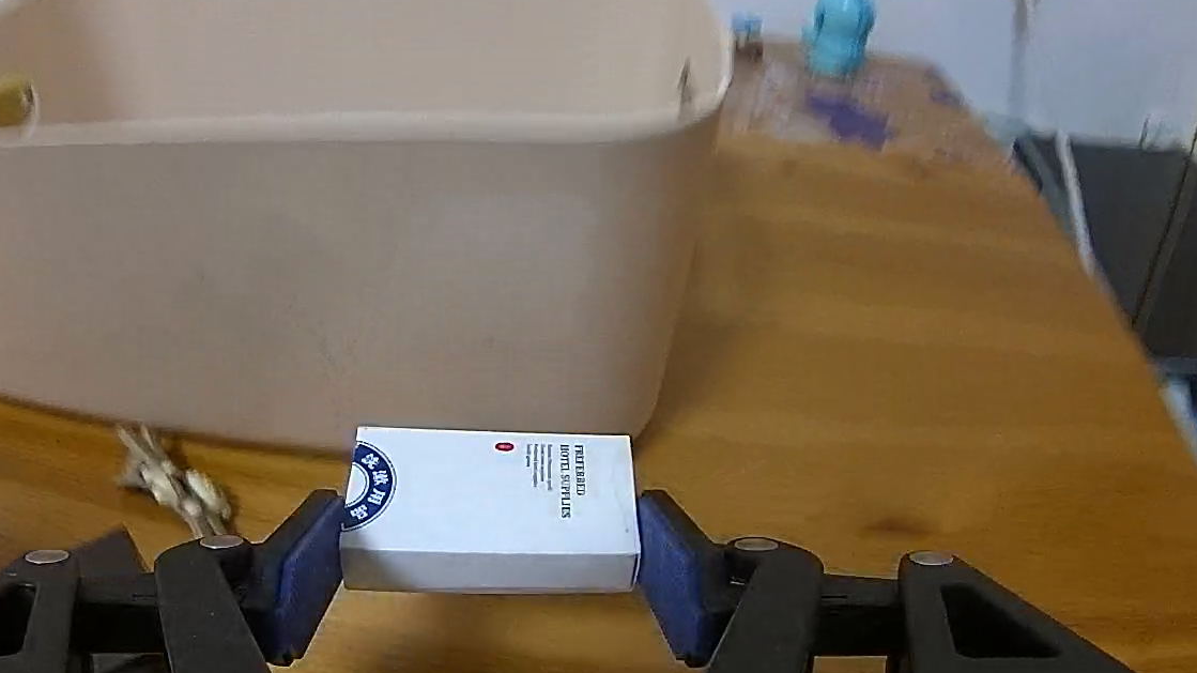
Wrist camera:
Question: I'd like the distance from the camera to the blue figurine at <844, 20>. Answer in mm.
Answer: 503 mm

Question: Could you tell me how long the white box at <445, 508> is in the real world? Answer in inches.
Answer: 1.9 in

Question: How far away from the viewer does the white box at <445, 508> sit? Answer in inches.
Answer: 5.1 in

